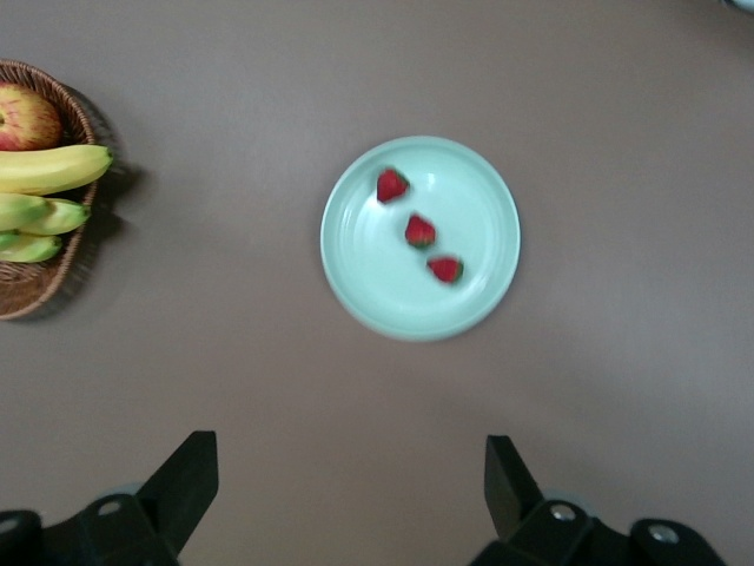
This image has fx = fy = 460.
Q1. Is the pale mint-green plate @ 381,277 less than 0.8 metres from where the fingers end? Yes or no?
A1. Yes

Q2. The small red strawberry @ 445,268, relative to the gripper: left side or right side? Reply in plain English.
A2. In the photo, the small red strawberry @ 445,268 is found to the right of the gripper.

Q3. Estimate the camera's range to the small red strawberry @ 445,268. Reply in plain English.
A3. The depth of the small red strawberry @ 445,268 is 0.451 metres.

Q4. Looking through the gripper camera, what's the vertical distance between the gripper's aim line and the small red strawberry @ 445,268? Reply in plain English.
A4. According to the wrist camera, the small red strawberry @ 445,268 sits relative to the claw's center line at 0.056 metres up.

